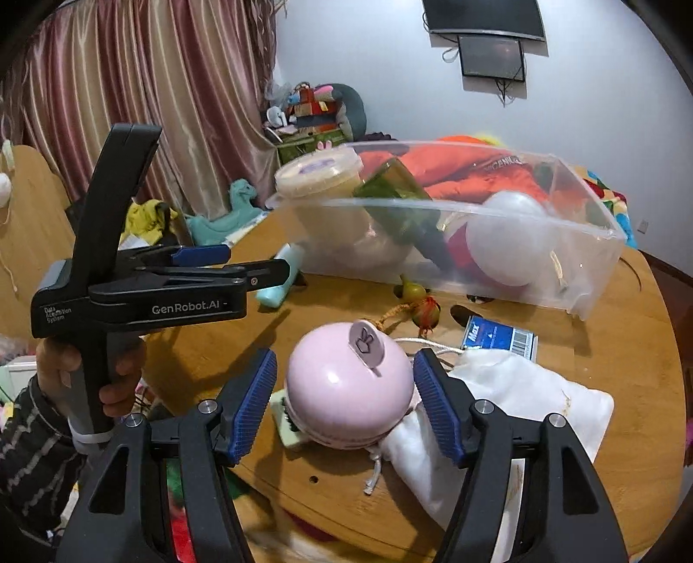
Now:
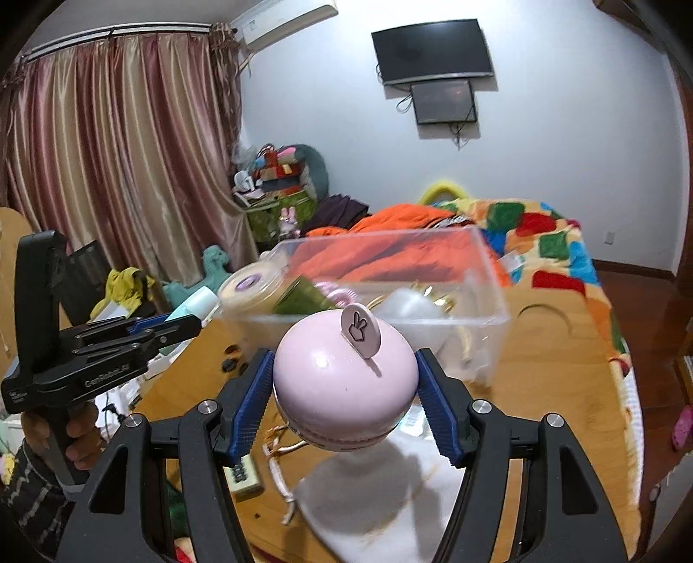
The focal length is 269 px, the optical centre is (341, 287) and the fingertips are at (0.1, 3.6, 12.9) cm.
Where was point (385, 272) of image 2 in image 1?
[454, 194]
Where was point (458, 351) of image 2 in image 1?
[552, 277]
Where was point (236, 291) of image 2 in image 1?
[301, 174]
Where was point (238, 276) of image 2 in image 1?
[301, 164]
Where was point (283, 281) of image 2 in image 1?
[363, 168]
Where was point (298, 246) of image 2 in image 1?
[363, 148]
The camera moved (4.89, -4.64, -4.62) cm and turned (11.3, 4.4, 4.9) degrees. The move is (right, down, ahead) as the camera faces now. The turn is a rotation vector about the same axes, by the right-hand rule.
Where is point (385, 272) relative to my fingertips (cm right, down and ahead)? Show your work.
In image 1: (454, 194)
Lens distortion: too large to triangulate
Depth ≈ 34.3 cm
Right of the camera ≈ 5.8 cm
Down from the camera ≈ -2.0 cm
Offset = (right, down, depth) - fingertips = (5.8, -2.0, 34.3) - (0.1, 3.6, 12.9) = (5.7, -5.6, 21.4) cm
Between the fingers? no
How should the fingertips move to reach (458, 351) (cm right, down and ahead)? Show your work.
In image 1: (552, 277)
Lens distortion: too large to triangulate
Depth ≈ 18.7 cm
Right of the camera ≈ 8.9 cm
Down from the camera ≈ 4.8 cm
Offset = (right, down, depth) - fingertips = (8.9, 4.8, 18.7) - (0.1, 3.6, 12.9) = (8.8, 1.2, 5.8) cm
Between the fingers? no
